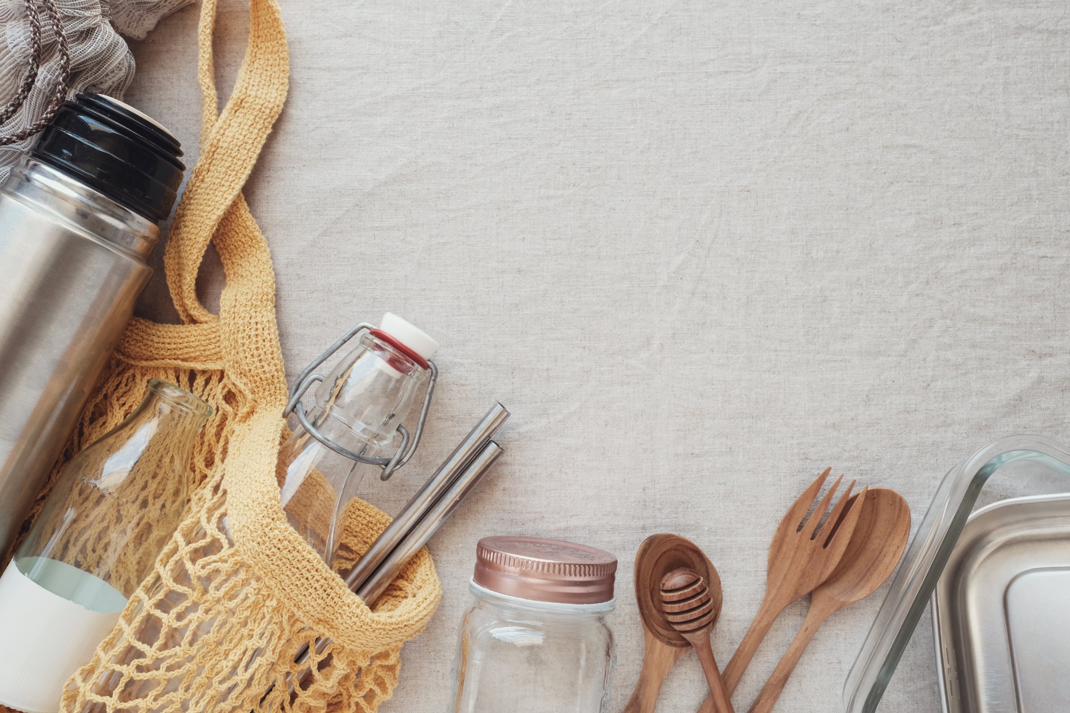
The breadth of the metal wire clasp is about 2.5 inches.
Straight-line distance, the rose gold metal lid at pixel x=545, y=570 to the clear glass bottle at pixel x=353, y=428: 4.4 inches.
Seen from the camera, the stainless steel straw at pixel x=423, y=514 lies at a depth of 16.9 inches.
